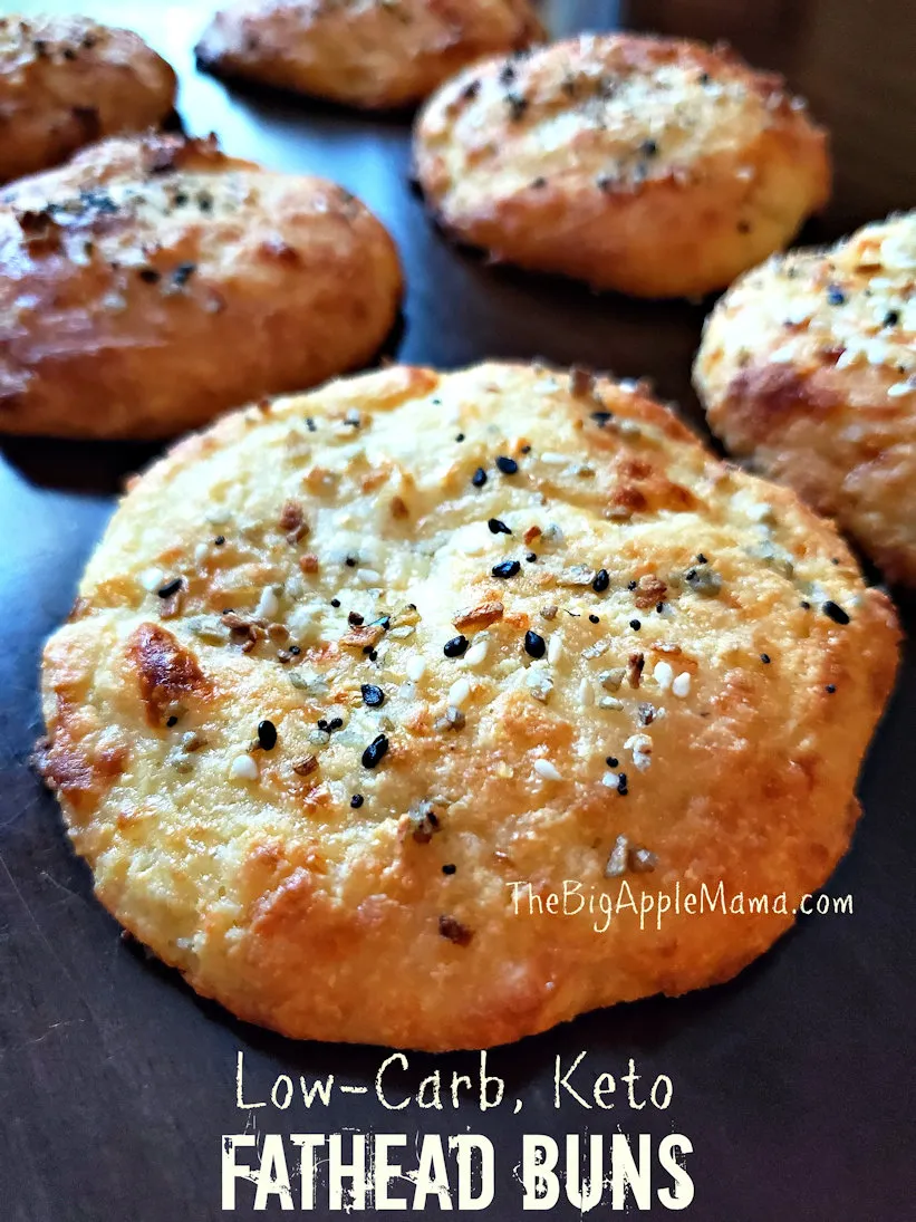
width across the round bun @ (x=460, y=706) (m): 0.09
